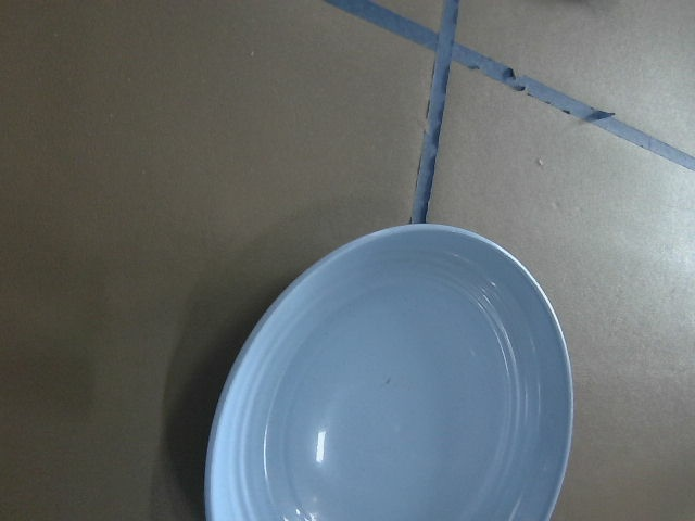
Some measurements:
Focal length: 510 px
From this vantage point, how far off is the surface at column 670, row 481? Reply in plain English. Roughly 37.7 cm from the viewpoint.
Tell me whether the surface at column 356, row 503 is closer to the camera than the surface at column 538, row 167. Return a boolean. true
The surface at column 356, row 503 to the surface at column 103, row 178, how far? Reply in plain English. roughly 18.2 cm
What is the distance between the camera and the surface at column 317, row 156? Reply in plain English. Around 23.2 cm.
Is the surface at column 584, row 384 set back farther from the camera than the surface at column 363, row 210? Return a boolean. true
